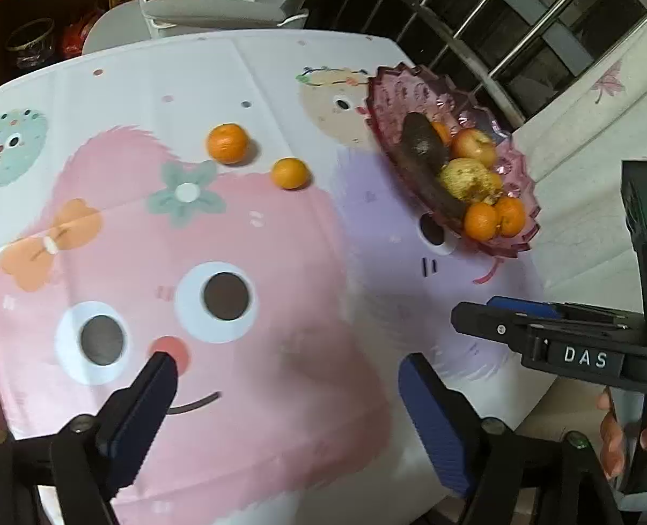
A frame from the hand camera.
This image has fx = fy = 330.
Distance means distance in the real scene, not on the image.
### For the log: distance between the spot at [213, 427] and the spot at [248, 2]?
0.579 meters

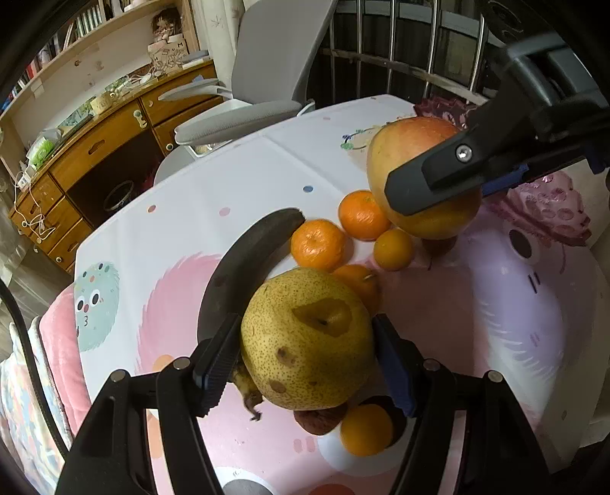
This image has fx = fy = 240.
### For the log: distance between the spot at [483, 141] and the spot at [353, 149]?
0.256 meters

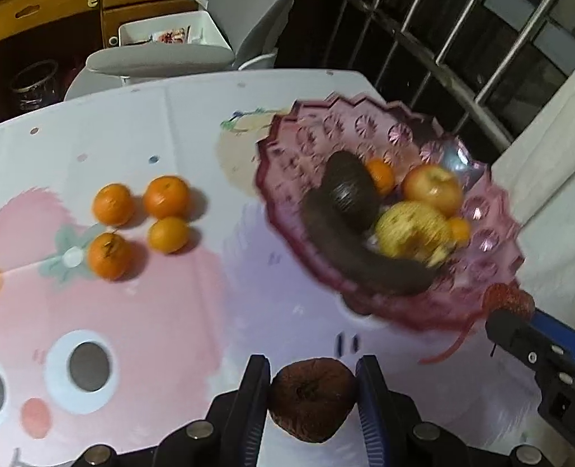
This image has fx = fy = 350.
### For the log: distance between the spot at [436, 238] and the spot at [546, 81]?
0.343 meters

